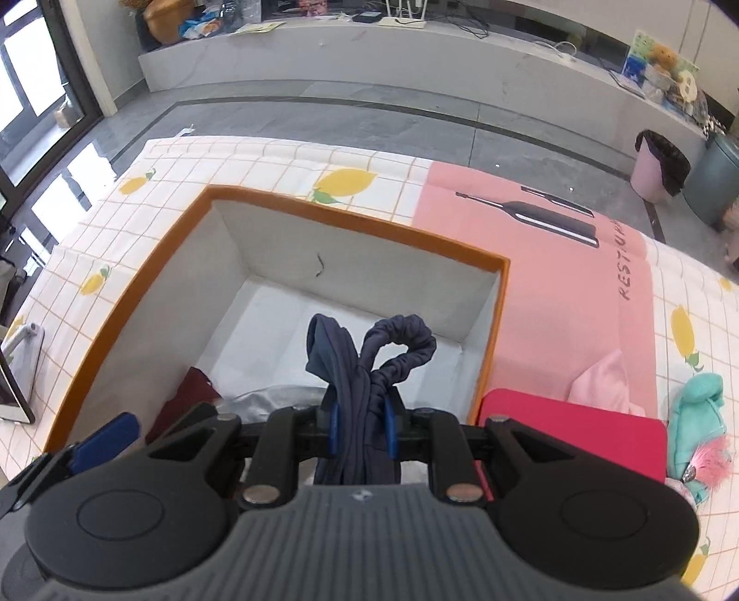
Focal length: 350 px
the pink cloth at (605, 377) → the pink mat at (554, 259) length = 13.9 cm
point (161, 258) ↔ point (333, 126) distance = 118.6 cm
depth at the pink cloth at (605, 377) = 23.6 cm
